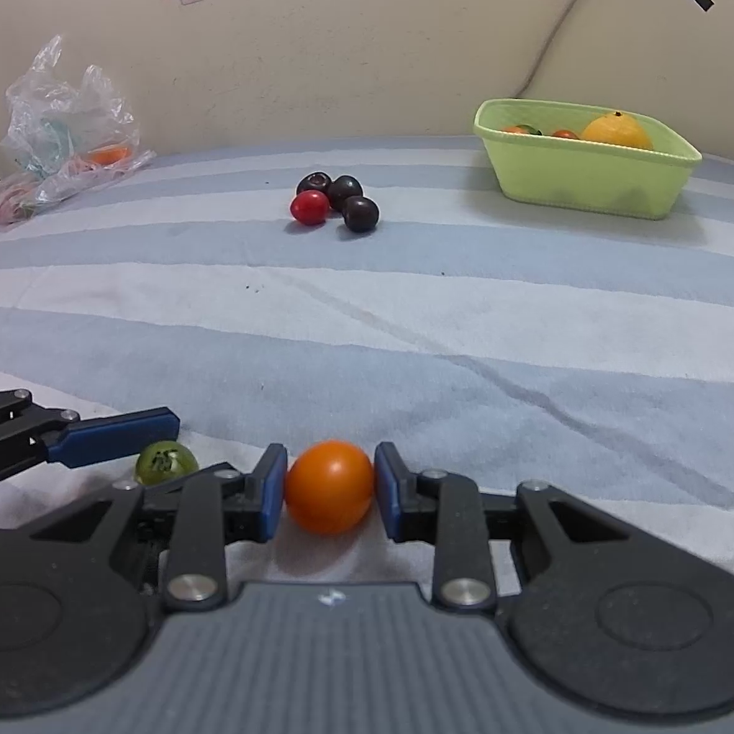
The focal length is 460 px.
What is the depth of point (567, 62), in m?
0.380
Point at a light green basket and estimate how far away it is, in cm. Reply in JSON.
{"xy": [558, 172], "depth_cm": 26.8}
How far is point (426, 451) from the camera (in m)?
0.166
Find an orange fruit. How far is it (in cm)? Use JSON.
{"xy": [331, 483], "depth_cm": 12.5}
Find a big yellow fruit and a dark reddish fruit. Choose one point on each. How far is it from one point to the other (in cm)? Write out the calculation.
Big yellow fruit: pixel (617, 127), depth ≈ 27.4 cm
Dark reddish fruit: pixel (310, 208), depth ≈ 30.6 cm
Offset in the image plane ≈ 24.5 cm
Depth offset = 30.6 - 27.4 = 3.2 cm
Distance = √(offset in the image plane² + depth offset²) = √(24.5² + 3.2²) = 24.7 cm
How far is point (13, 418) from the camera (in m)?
0.152
